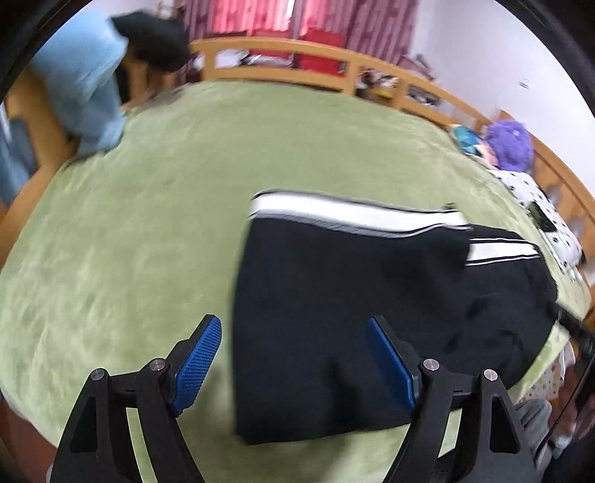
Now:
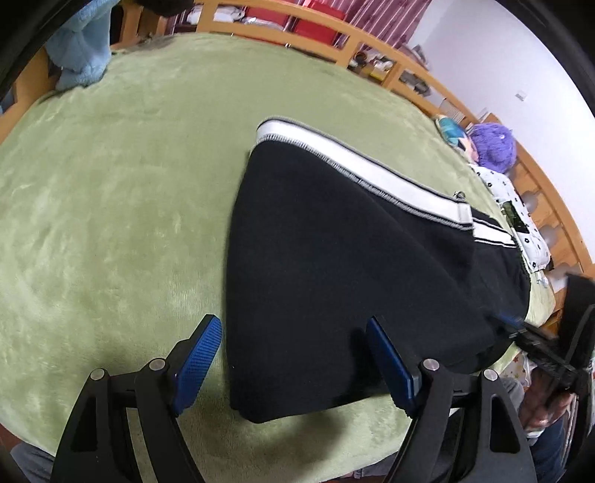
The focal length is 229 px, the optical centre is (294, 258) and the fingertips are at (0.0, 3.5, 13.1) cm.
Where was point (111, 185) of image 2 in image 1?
[141, 260]
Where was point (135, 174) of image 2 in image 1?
[161, 249]
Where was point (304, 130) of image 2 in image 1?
[292, 195]
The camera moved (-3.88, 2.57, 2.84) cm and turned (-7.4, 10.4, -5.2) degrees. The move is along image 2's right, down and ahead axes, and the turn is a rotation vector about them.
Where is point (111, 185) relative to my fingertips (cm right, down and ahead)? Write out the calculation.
Same point in image 1: (141, 260)
Lens distortion: too large to triangulate
Depth by eye ≈ 15.0 cm
Right of the camera ≈ -16.6 cm
Down from the camera ≈ -6.6 cm
From the fingertips = (right, down, depth) - fingertips = (-16.6, -6.6, 15.0) - (0.0, 3.5, 13.1) = (-16.6, -10.1, 1.9) cm
Would closing now pinch that exact spot? no
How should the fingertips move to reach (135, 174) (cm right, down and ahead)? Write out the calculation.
Same point in image 1: (161, 249)
Lens distortion: too large to triangulate
Depth by eye ≈ 16.5 cm
Right of the camera ≈ -14.7 cm
Down from the camera ≈ -7.8 cm
From the fingertips = (right, down, depth) - fingertips = (-14.7, -7.8, 16.5) - (0.0, 3.5, 13.1) = (-14.7, -11.3, 3.4) cm
Would closing now pinch that exact spot? no
